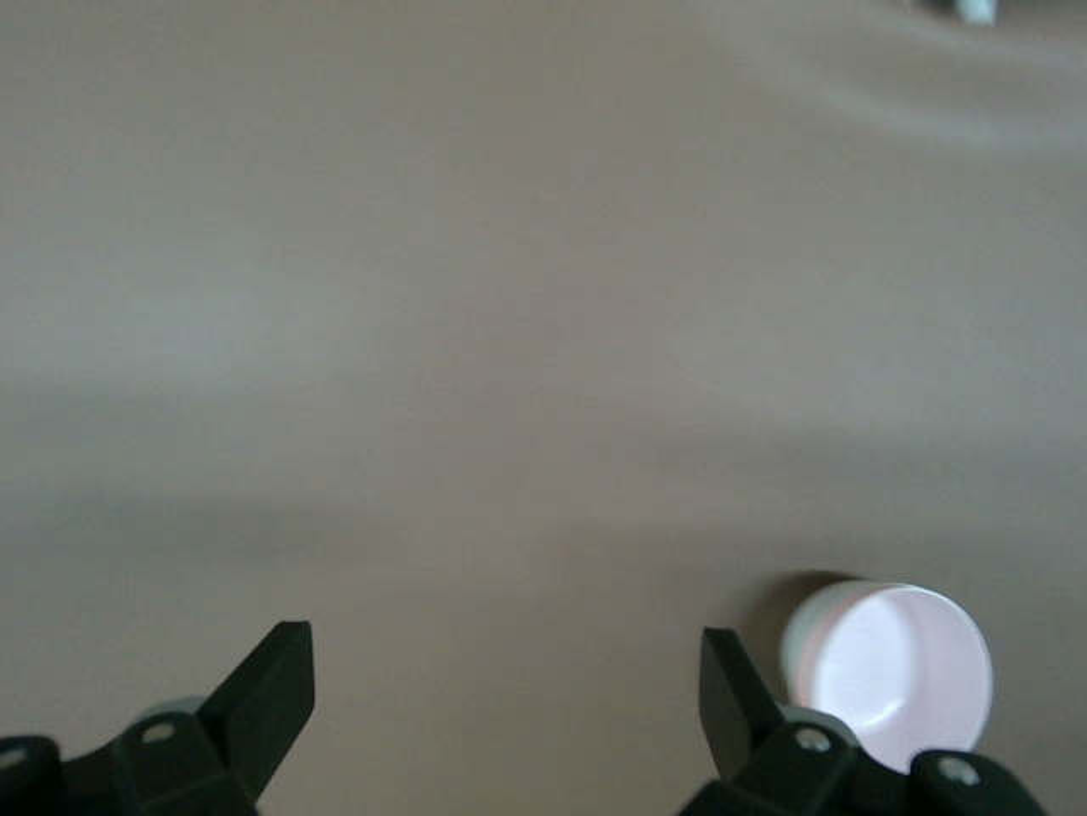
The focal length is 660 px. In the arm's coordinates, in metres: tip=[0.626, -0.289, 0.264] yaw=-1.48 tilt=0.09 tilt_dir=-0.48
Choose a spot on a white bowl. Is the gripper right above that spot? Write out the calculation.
White bowl: at (889, 658)
Going straight down, the gripper lands at: (513, 509)
Gap right in the image ≈ 0.237 m
Gap up in the image ≈ -0.100 m
Image right, in the arm's axes = (cos(yaw), sin(yaw)) = (cos(-1.48), sin(-1.48)) = (0.091, -0.996)
Image up, in the arm's axes = (-sin(yaw), cos(yaw)) = (0.996, 0.091)
Move = gap right · image right + gap up · image up = 0.237 · (0.091, -0.996) + (-0.100) · (0.996, 0.091) = (-0.078, -0.245) m
Goal = tip + move = (0.626, -0.289) + (-0.078, -0.245) = (0.548, -0.534) m
Distance to move = √((-0.078)² + (-0.245)²) = 0.257 m
Lined up (within 0.02 m)? 0.257 ≥ 0.02, so no
